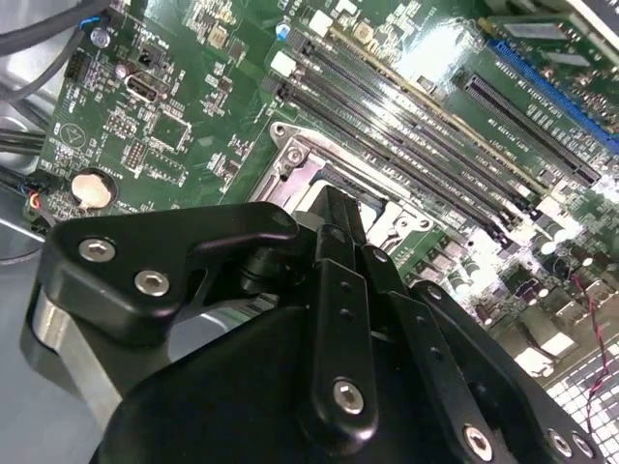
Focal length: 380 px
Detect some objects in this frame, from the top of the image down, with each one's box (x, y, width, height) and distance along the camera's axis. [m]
- black cable: [0, 0, 110, 56], 0.132 m
- green expansion card: [39, 0, 580, 322], 0.202 m
- black cable: [0, 28, 84, 75], 0.148 m
- black cable: [0, 82, 49, 48], 0.199 m
- black cable: [0, 128, 45, 18], 0.202 m
- black cable: [0, 141, 42, 16], 0.203 m
- red wire: [573, 276, 36, 159], 0.202 m

